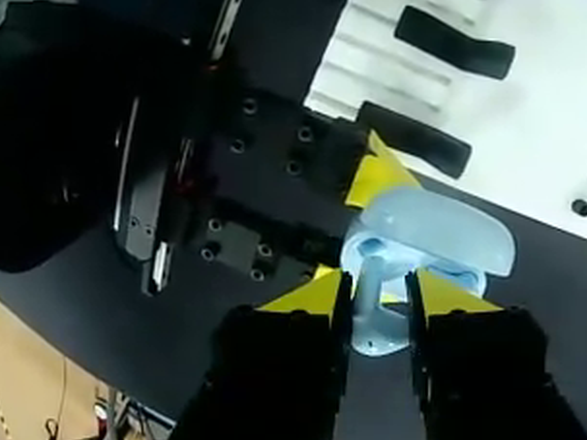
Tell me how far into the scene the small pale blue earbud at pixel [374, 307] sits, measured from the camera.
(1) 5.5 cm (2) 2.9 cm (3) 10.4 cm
(3) 10.4 cm

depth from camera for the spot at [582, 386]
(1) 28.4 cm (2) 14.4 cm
(1) 28.4 cm

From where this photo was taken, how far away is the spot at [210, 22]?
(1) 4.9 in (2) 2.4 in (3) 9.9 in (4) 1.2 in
(1) 4.9 in

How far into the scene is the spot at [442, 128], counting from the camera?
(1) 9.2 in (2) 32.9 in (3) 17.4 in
(1) 9.2 in

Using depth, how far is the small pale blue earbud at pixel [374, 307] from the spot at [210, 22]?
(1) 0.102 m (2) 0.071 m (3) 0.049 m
(1) 0.102 m

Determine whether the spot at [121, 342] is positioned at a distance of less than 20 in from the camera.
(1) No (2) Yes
(2) Yes

